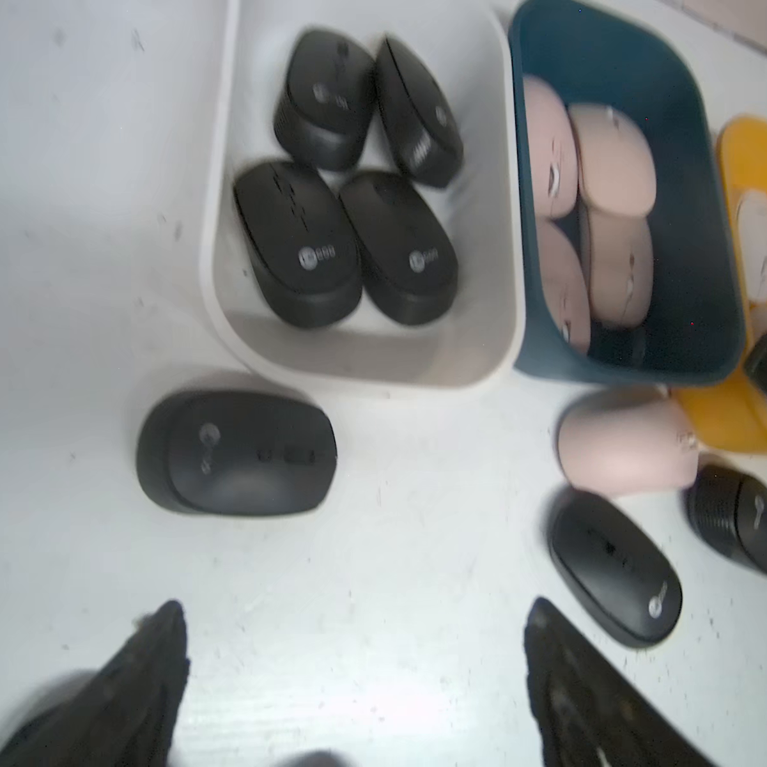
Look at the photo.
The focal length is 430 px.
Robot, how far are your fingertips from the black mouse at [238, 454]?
I estimate 12.1 centimeters.
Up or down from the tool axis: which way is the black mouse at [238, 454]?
Move the gripper down.
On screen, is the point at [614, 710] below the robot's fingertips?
Yes.
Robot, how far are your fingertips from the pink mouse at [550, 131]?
I estimate 31.9 centimeters.
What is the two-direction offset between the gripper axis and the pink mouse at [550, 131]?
Move the gripper 13.6 centimeters right and 9.4 centimeters up.
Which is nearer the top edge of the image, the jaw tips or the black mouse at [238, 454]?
The black mouse at [238, 454] is closer to the top edge than the jaw tips.
